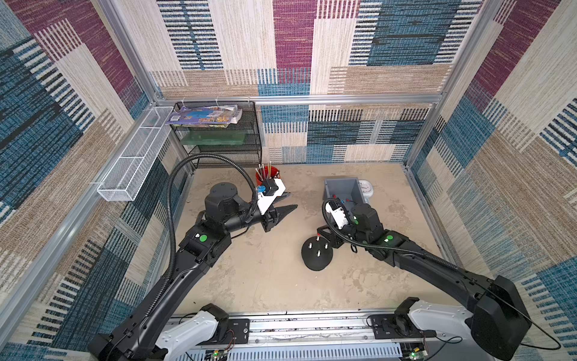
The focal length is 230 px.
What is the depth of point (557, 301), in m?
0.58
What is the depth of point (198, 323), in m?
0.59
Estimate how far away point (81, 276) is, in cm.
61.7
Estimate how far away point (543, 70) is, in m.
0.59
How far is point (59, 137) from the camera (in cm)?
56.4
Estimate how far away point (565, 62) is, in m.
0.54
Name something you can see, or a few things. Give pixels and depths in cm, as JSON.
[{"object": "colourful book on shelf", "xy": [221, 116], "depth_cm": 83.1}, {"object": "red pen cup", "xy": [267, 173], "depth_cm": 102.2}, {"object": "black wire shelf rack", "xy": [233, 144], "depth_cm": 95.7}, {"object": "white wire mesh basket", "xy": [120, 184], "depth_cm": 70.5}]
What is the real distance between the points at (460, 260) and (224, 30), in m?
1.22
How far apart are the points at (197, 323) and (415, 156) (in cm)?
120.5
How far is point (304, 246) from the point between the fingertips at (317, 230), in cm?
10.8
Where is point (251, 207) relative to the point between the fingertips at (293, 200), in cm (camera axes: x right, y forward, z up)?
-10.4, -6.9, -1.2
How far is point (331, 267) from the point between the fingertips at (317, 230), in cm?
19.3
